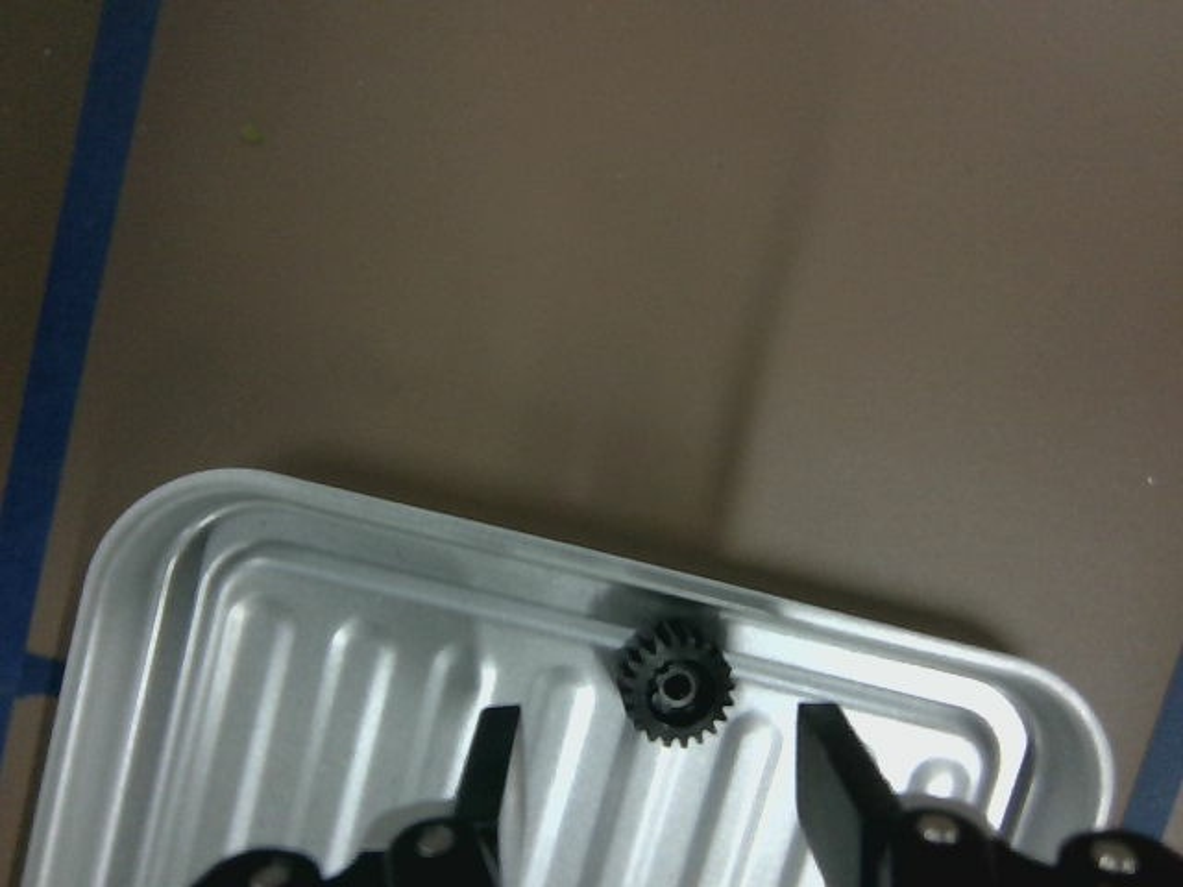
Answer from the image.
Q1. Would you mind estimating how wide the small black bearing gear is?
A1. approx. 2.2 centimetres

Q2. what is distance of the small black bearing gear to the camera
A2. approx. 16.4 centimetres

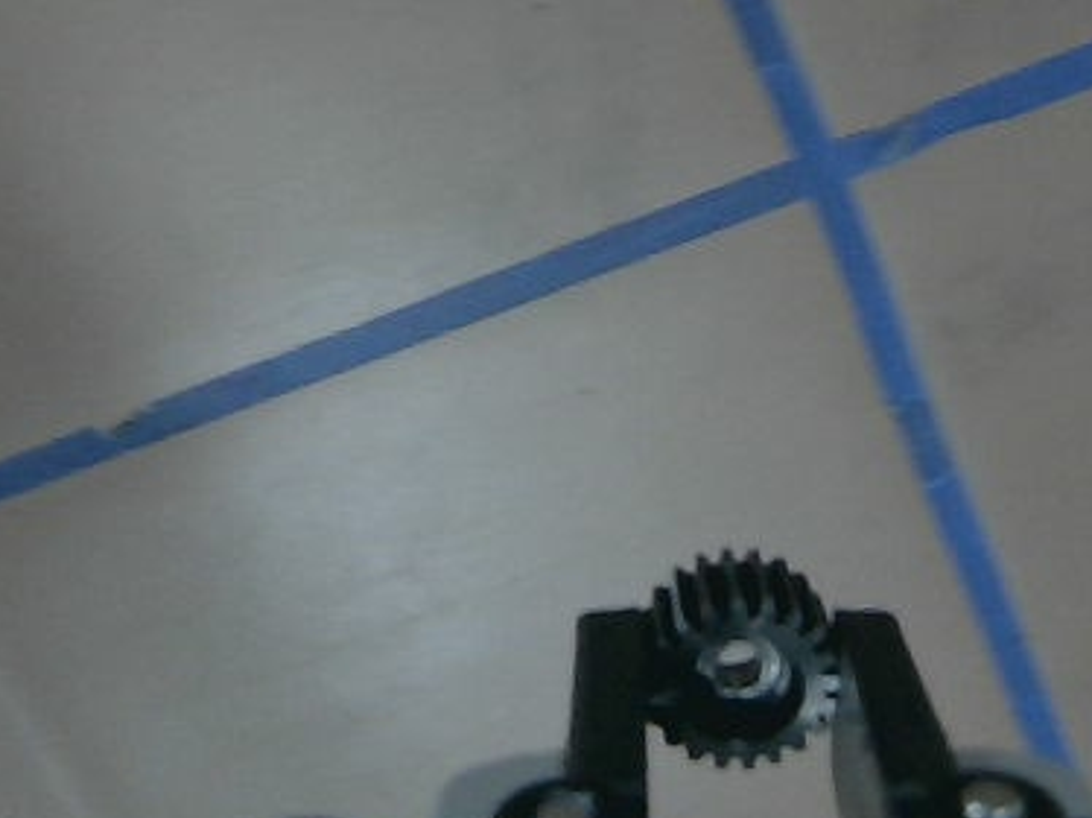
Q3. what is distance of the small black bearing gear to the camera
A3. approx. 14.5 centimetres

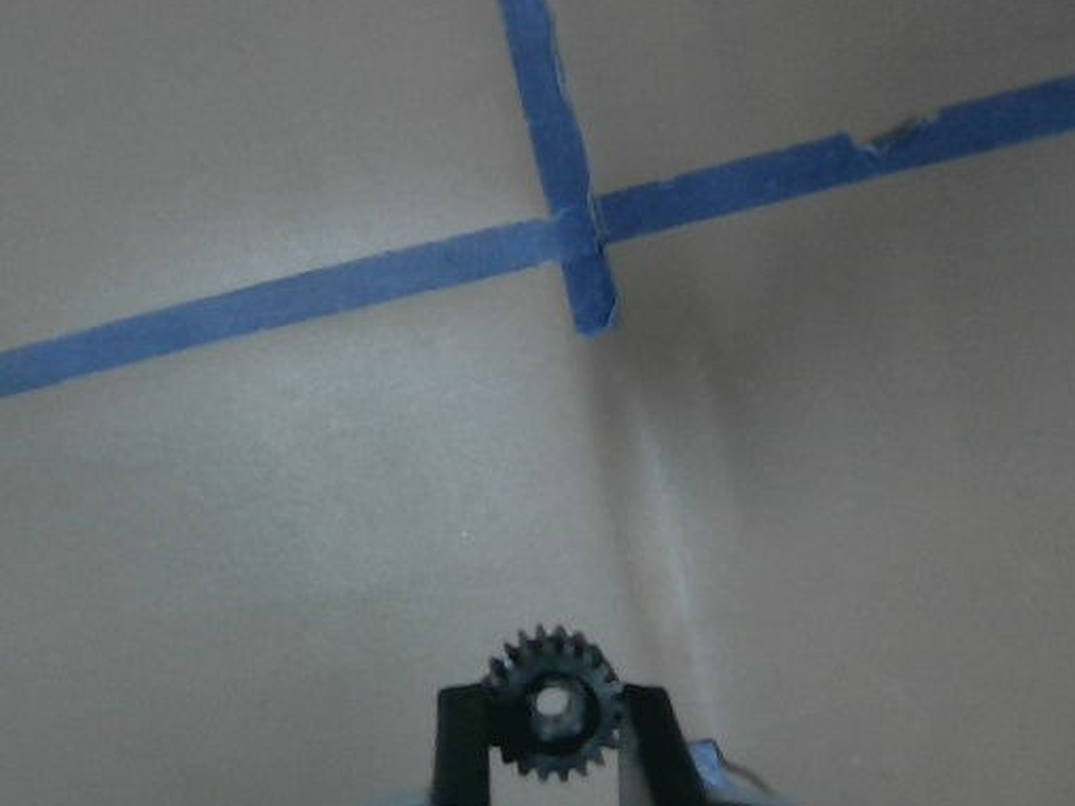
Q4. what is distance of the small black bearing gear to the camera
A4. approx. 15.6 centimetres

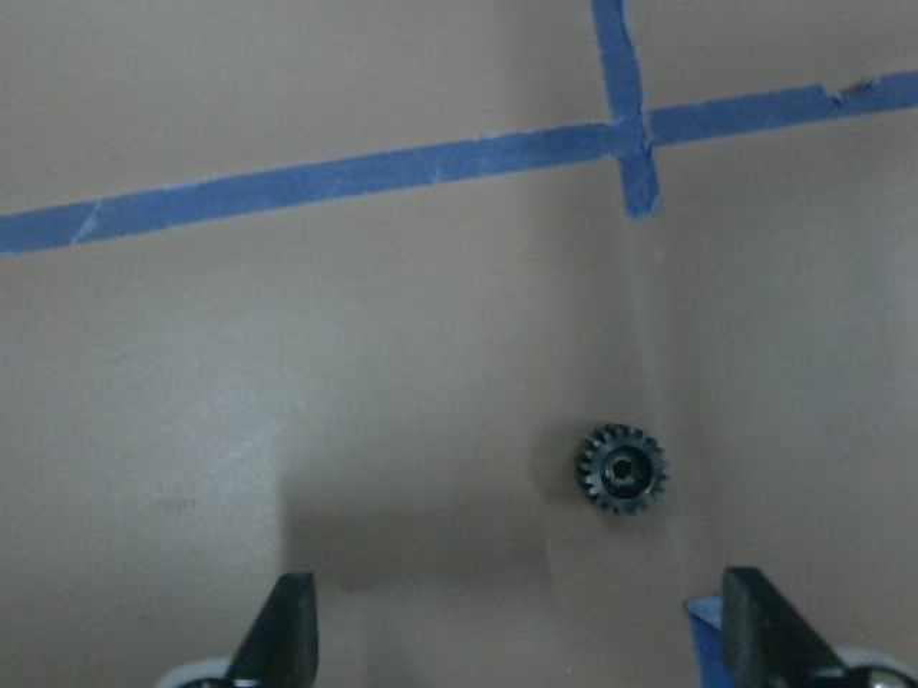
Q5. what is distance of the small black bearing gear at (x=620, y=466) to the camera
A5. approx. 17.2 centimetres

